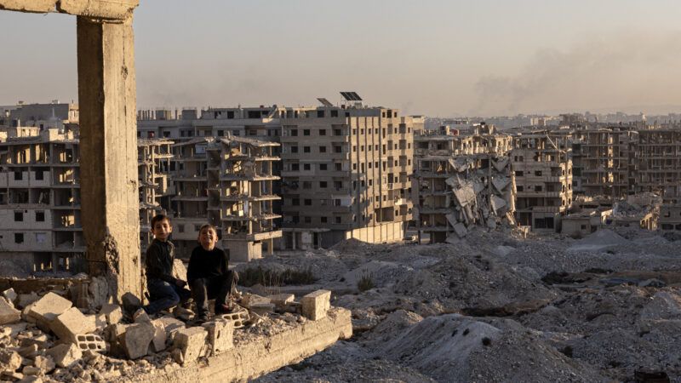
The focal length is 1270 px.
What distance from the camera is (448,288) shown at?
38.4 meters

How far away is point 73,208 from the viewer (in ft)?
173

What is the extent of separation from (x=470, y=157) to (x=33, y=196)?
22.1 meters

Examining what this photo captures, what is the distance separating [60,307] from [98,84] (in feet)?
9.17

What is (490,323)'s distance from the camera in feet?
85.8

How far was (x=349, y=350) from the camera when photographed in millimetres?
19734

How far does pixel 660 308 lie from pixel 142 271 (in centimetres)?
1752

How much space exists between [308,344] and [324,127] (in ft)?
174

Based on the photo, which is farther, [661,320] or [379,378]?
[661,320]

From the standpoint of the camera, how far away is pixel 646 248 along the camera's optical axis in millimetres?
54188

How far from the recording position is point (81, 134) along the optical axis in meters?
15.7

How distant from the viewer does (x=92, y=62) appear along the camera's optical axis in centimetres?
1547

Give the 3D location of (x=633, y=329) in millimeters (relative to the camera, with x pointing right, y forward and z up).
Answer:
(6286, 27156, -2965)

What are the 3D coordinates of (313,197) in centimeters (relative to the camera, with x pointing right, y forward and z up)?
(-147, 6931, -35)

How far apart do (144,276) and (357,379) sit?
3.56 metres

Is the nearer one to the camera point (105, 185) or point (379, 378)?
point (105, 185)

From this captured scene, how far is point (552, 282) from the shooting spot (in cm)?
4456

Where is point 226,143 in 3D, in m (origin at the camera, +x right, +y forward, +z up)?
(-5.11, 57.00, 2.16)

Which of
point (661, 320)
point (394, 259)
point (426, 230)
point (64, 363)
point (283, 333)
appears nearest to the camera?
point (64, 363)

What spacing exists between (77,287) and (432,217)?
4778 cm

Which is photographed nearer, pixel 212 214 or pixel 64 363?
pixel 64 363

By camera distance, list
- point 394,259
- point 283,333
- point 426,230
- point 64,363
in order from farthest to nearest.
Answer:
1. point 426,230
2. point 394,259
3. point 283,333
4. point 64,363

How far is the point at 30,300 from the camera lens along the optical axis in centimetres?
1534
